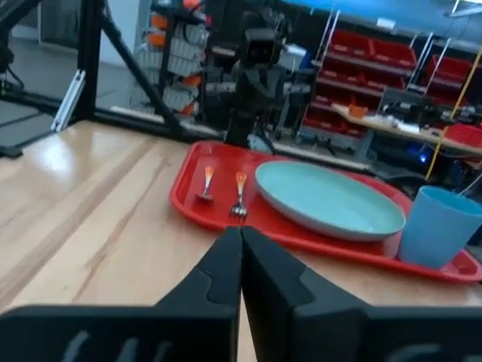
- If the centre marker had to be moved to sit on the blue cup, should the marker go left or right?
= right
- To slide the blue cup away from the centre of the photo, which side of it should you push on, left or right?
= left
